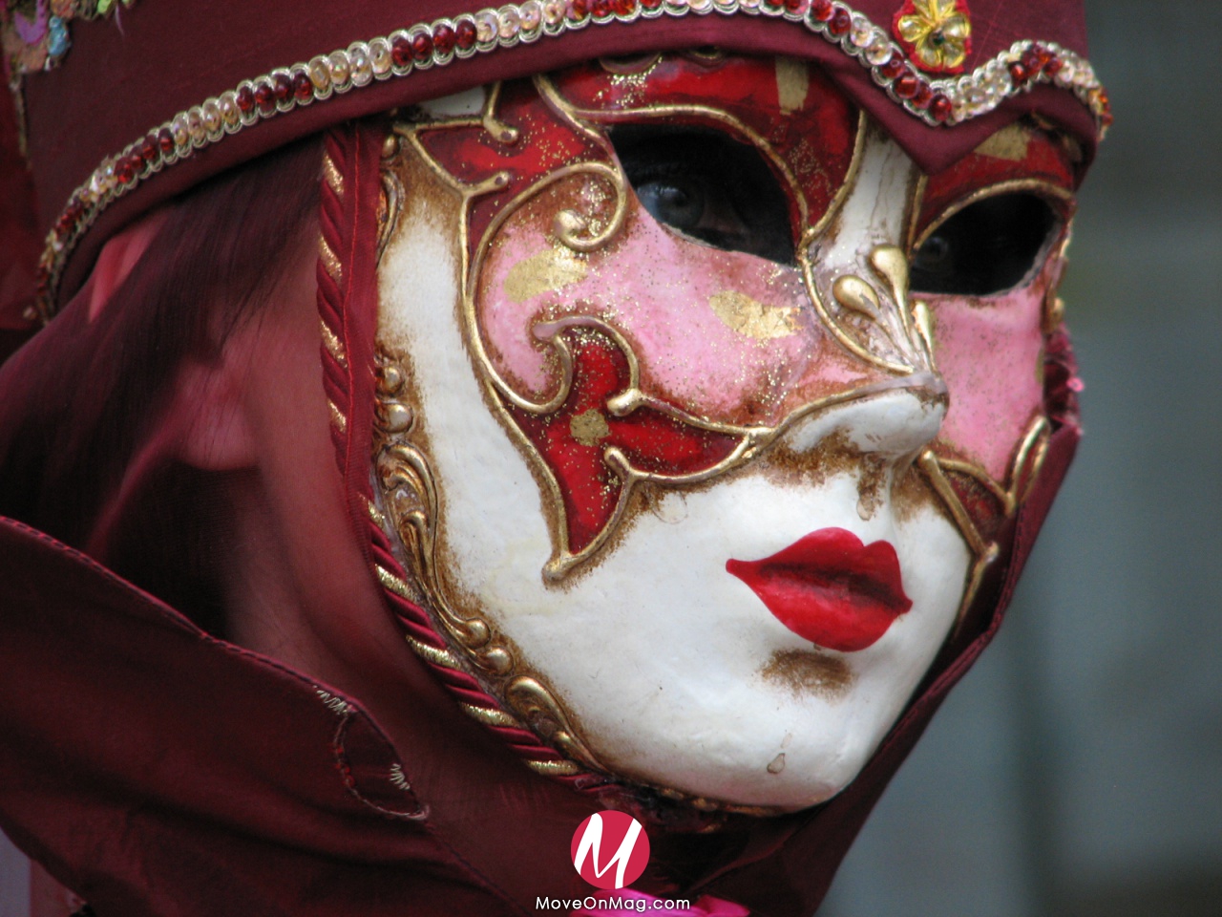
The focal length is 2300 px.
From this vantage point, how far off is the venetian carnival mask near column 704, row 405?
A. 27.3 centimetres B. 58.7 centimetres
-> B
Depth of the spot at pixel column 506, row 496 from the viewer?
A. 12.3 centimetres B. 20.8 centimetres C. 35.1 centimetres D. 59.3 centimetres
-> D
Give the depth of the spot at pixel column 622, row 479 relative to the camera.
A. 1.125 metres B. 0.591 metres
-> B
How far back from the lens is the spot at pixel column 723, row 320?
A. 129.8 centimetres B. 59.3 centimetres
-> B
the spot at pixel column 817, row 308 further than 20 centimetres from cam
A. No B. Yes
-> B
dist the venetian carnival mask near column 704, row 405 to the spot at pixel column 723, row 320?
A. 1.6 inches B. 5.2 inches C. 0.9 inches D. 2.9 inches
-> C
